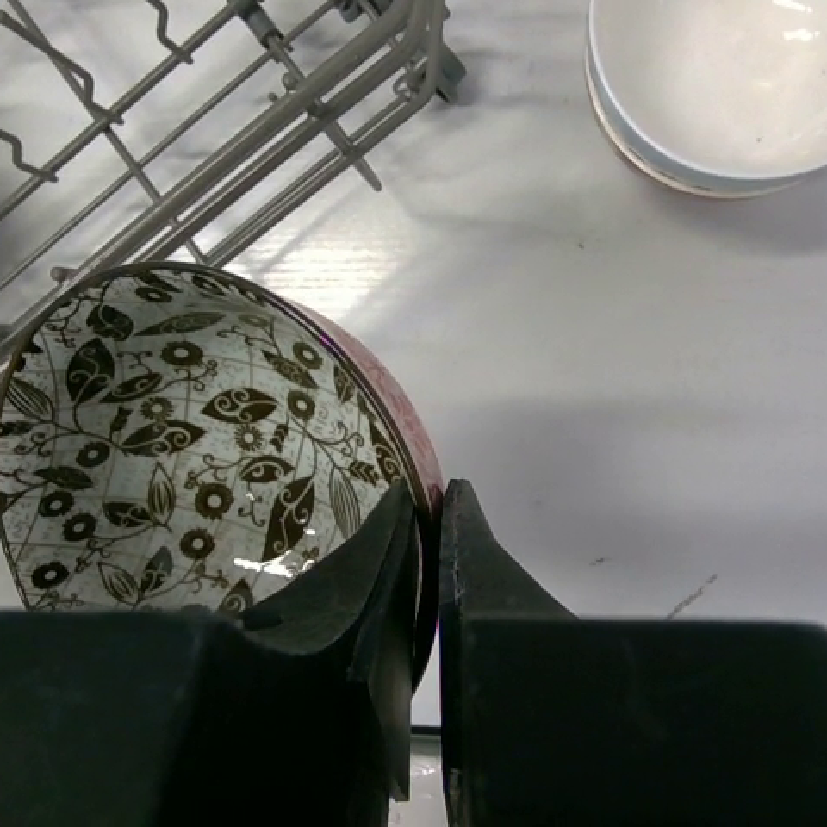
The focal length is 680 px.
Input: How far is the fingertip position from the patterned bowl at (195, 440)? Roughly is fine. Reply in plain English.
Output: The patterned bowl at (195, 440) is located 8cm from the end effector's fingertips.
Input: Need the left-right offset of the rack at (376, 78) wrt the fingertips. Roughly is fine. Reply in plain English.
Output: Measured left/right from the fingertips, the rack at (376, 78) sits 2cm to the left.
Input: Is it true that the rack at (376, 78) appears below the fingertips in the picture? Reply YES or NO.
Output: NO.
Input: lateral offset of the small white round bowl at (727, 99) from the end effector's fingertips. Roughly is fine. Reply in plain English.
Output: The lateral shift required before the jaws line up with the small white round bowl at (727, 99) is 12cm to the right.
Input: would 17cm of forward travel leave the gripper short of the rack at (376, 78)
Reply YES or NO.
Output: NO
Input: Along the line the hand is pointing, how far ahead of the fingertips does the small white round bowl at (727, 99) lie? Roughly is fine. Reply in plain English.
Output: The forward offset of the small white round bowl at (727, 99) from the gripper's fingertips along the gripper's axis is 22cm.
